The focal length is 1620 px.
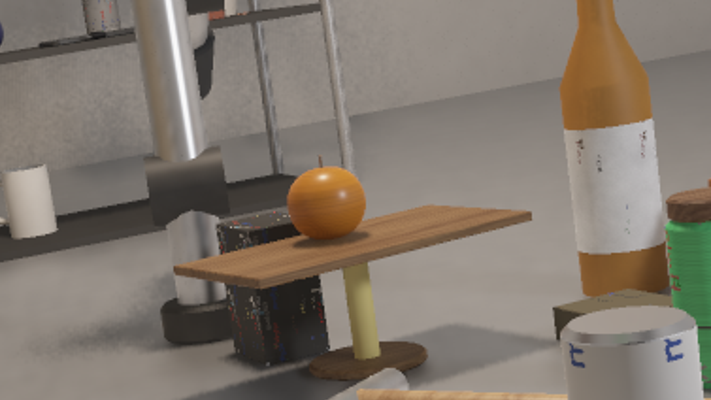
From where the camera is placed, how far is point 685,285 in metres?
1.12

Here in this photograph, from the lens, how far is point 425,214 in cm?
138.8

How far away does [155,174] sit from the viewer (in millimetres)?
1485

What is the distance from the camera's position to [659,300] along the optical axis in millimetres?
1296

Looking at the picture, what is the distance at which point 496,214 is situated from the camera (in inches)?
52.51

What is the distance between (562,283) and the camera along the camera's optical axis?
154.8 cm

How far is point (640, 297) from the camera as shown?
1318mm

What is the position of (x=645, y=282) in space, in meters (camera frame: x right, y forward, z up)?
(0.252, 1.456, -0.073)

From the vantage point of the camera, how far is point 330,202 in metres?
1.29

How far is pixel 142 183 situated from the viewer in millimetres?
2950
